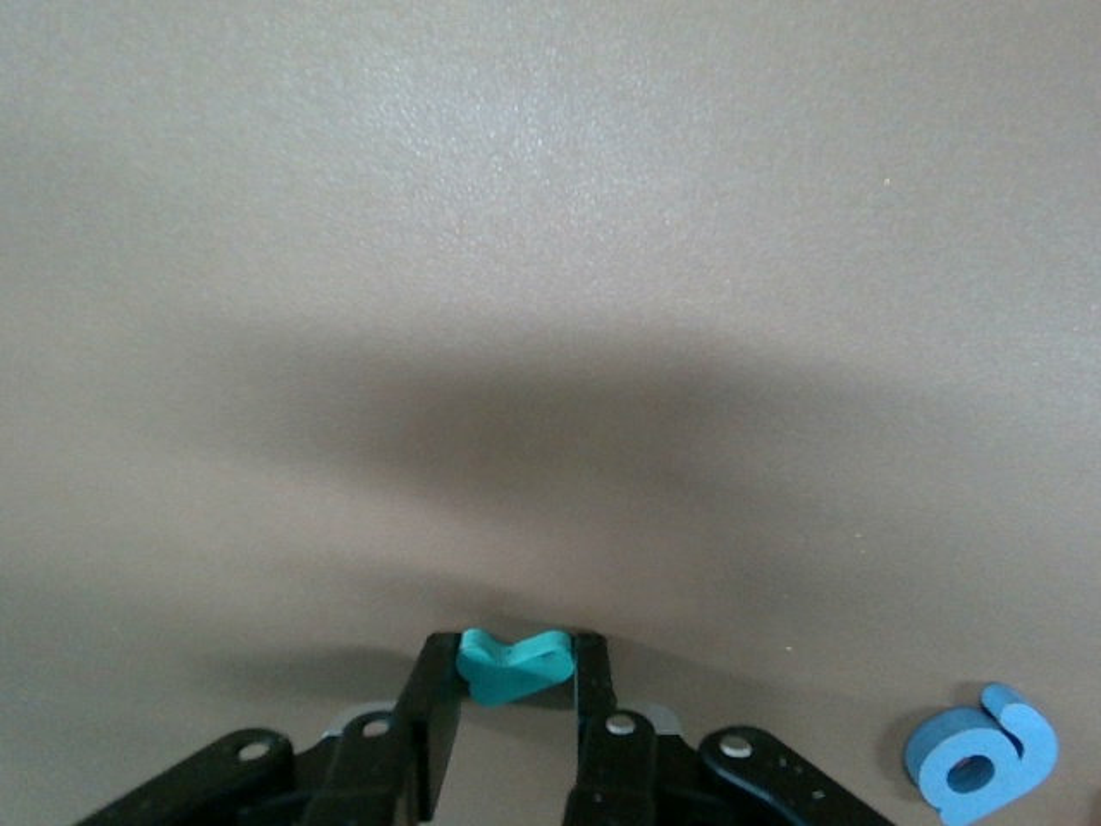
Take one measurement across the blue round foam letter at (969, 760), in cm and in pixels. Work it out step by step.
True span ≈ 3.3 cm
Edges: (920, 789), (1045, 717)
Apparent span = √((1045 - 920)² + (789 - 717)²) = 144 px
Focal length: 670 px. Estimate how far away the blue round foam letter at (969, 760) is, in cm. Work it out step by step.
Distance = focal length · true span / apparent span = 670 · 3.3 / 144 = 15.4 cm
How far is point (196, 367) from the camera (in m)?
0.14
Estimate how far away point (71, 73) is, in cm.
13.2
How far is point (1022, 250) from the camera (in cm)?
13.8
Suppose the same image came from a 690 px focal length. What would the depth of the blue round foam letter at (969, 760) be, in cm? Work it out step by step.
Distance = focal length · true span / apparent span = 690 · 3.3 / 144 = 15.8 cm
